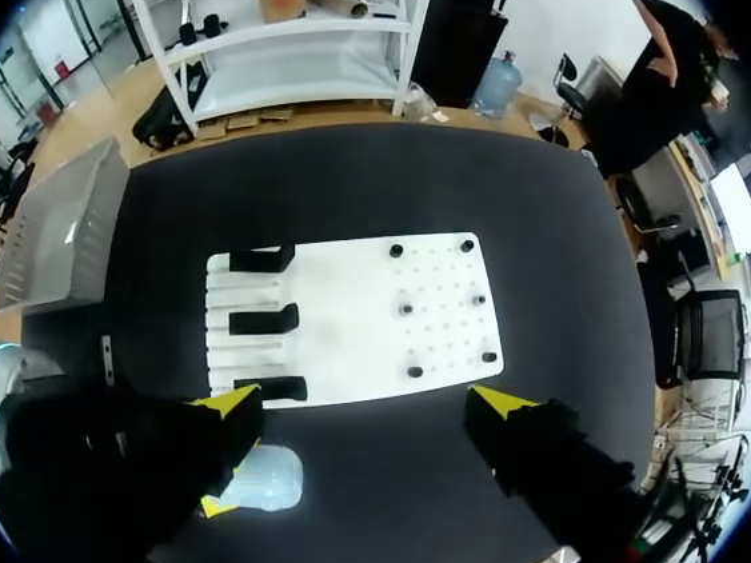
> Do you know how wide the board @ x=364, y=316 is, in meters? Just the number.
0.157
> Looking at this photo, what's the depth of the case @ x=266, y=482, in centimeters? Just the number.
9.4
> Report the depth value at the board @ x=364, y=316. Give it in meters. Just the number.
0.266
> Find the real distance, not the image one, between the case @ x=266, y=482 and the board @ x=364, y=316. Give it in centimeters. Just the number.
18.6
